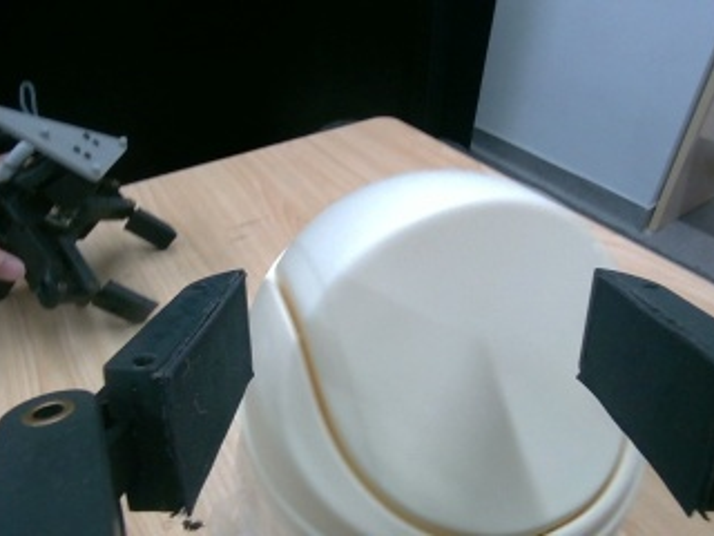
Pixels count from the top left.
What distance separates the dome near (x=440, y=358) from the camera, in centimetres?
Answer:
12.2 cm
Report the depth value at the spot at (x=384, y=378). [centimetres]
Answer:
12.0 cm
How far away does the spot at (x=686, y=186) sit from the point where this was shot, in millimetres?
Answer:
1403 mm
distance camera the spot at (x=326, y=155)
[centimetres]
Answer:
59.6 cm
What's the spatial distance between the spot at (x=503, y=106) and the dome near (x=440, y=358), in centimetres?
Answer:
180.6 cm
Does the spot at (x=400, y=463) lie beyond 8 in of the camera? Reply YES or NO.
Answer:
NO
